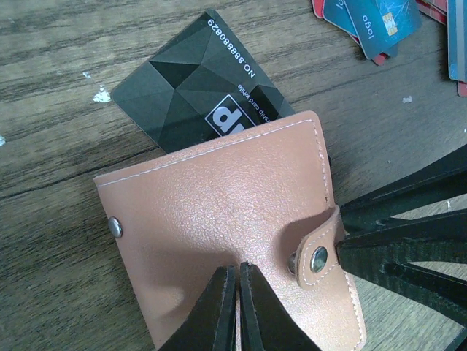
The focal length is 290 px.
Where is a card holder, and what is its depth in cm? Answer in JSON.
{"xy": [246, 195], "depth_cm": 9.5}
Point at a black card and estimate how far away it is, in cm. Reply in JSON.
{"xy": [201, 91], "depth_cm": 10.8}
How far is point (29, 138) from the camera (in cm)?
8.5
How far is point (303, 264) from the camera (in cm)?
9.9
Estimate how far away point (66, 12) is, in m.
0.089
